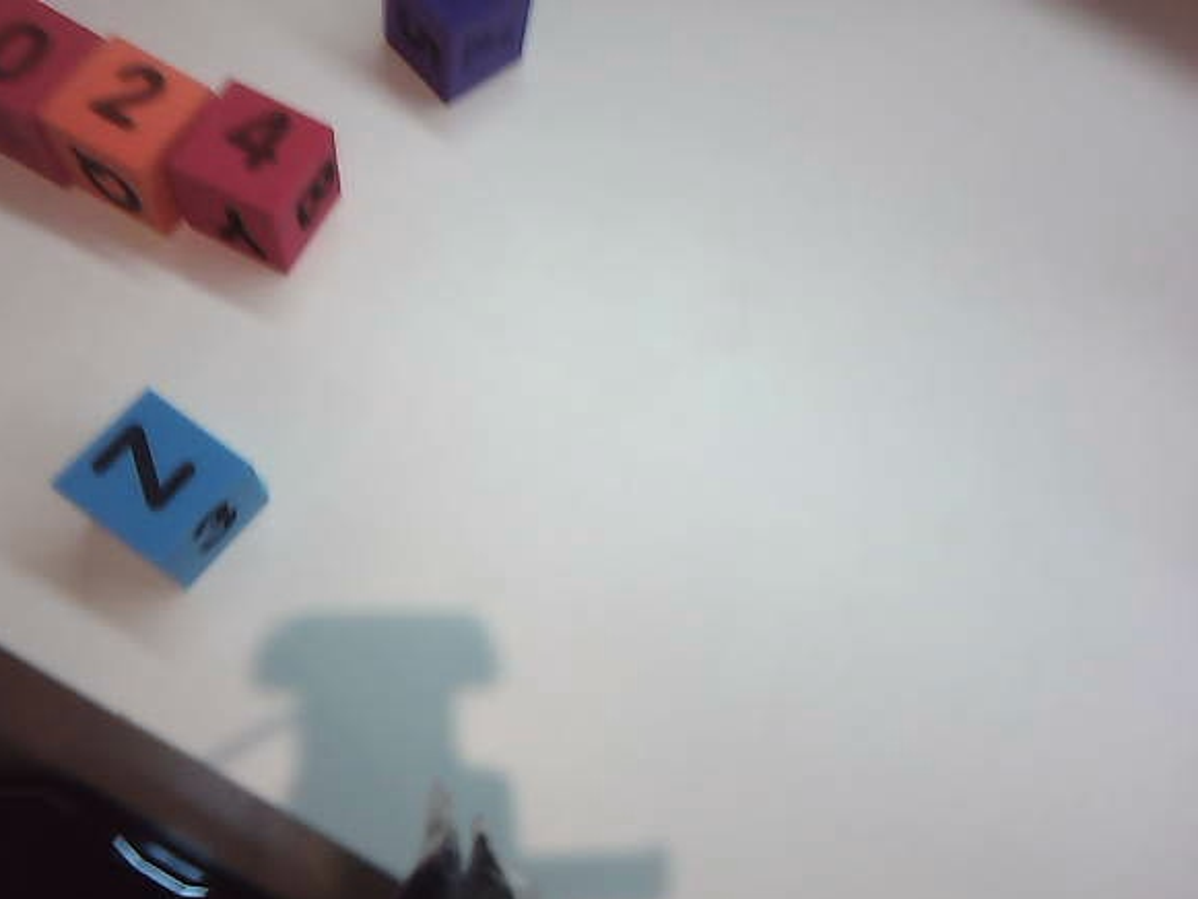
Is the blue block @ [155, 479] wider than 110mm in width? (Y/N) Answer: N
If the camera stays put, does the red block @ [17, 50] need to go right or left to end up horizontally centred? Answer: Right
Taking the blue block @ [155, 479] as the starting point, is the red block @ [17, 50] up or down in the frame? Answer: Up
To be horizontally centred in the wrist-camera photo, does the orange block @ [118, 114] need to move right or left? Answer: Right
